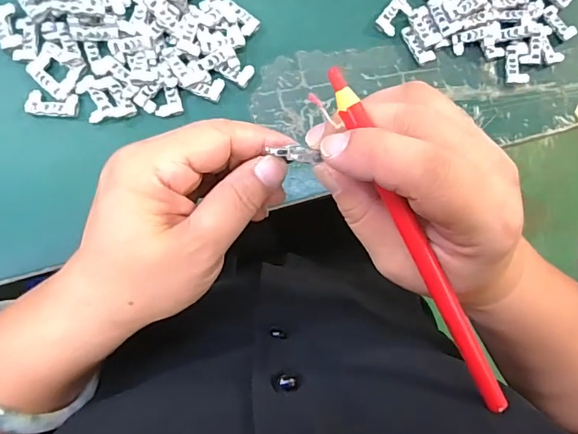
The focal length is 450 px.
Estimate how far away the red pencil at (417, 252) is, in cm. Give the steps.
Opposite edges: (331, 69), (501, 411)
Actual size parallel to the image plane ≈ 15.3 cm
Apparent size = √((501 - 331)² + (411 - 69)²) = 382 px
Distance from the camera = focal length · actual size / apparent size = 450 · 15.3 / 382 = 18.0 cm
